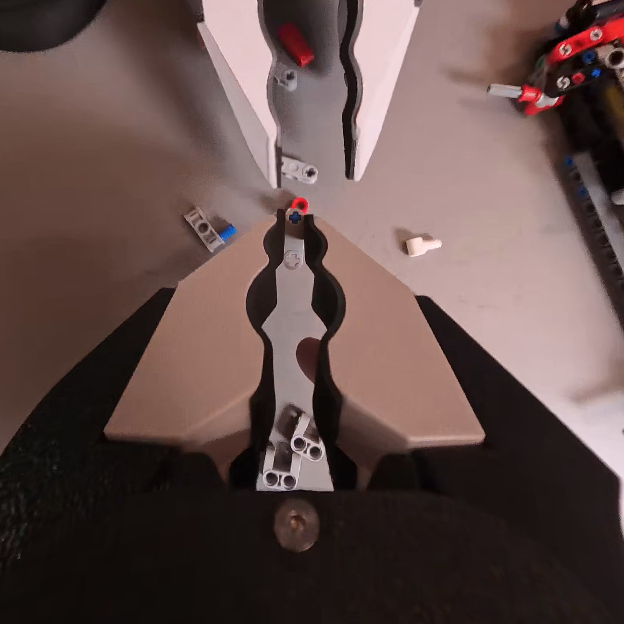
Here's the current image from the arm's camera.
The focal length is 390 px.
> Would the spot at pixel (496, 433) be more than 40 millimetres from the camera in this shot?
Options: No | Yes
Yes
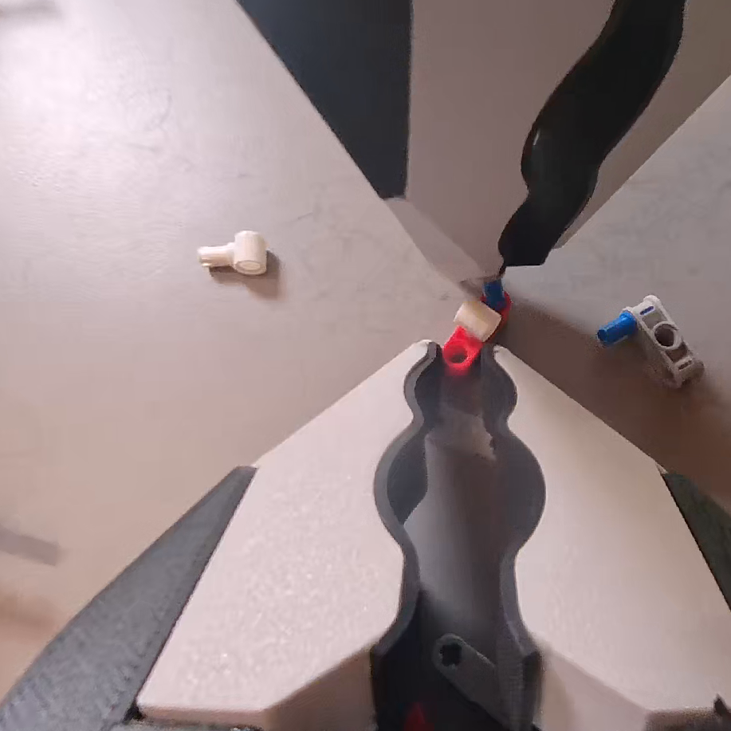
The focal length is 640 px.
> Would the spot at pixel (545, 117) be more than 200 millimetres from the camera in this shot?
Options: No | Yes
No
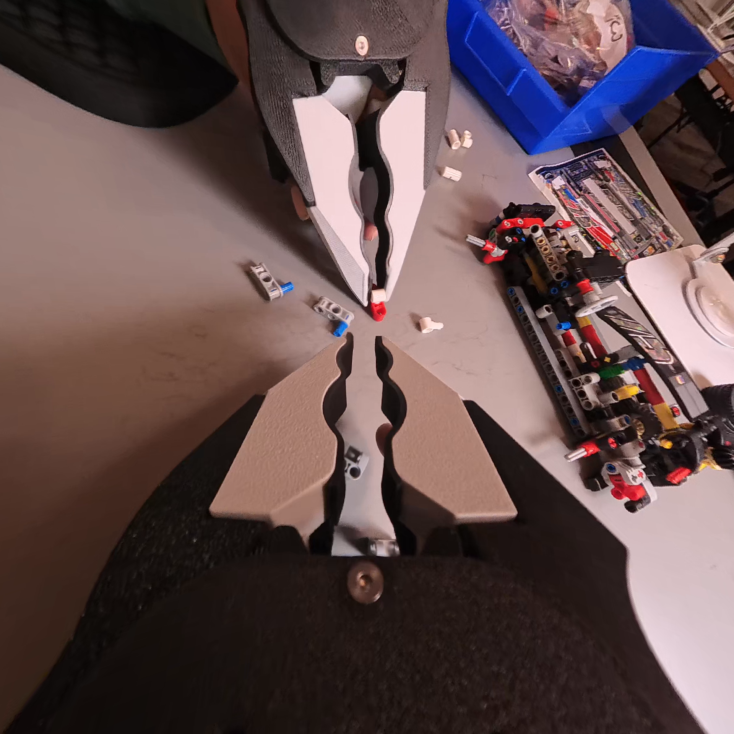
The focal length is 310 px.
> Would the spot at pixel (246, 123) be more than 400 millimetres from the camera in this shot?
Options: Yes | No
No
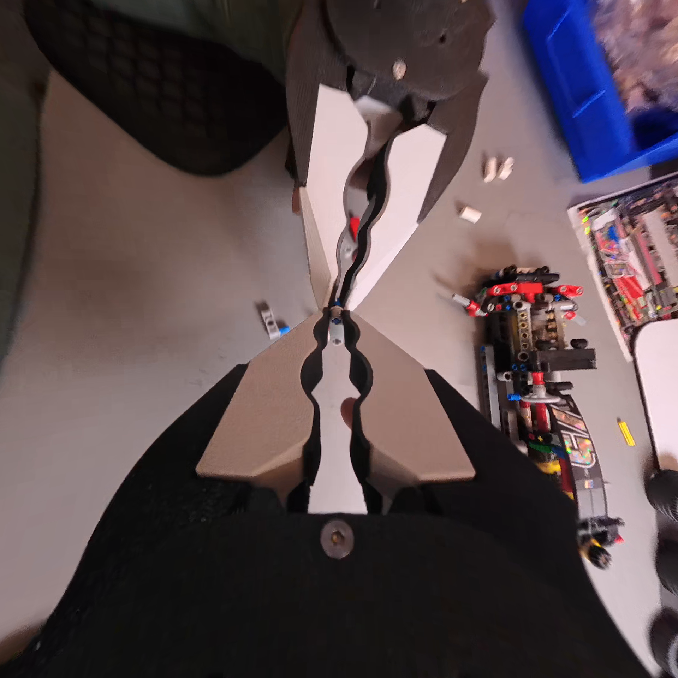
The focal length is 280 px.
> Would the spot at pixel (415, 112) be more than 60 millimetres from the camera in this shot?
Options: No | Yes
Yes
